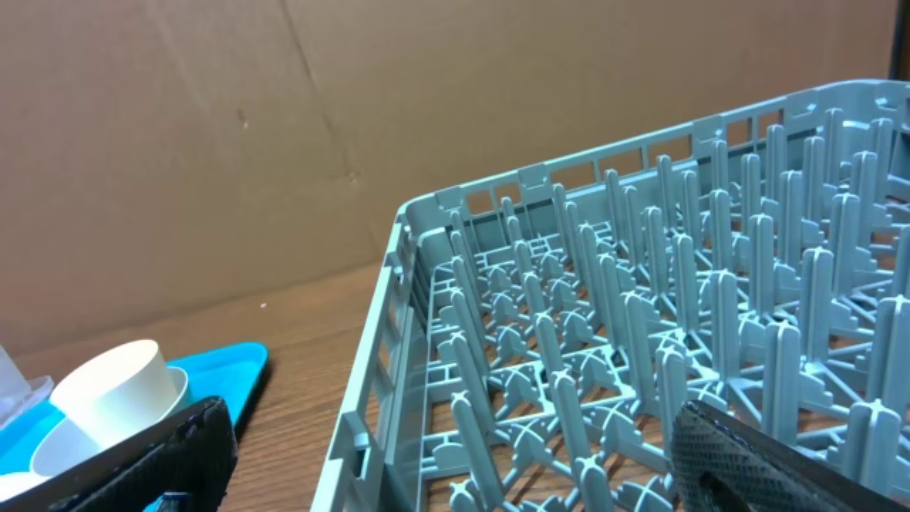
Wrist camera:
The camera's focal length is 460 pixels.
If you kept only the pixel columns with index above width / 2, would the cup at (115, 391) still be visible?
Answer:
no
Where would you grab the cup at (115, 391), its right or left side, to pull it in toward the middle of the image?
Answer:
right
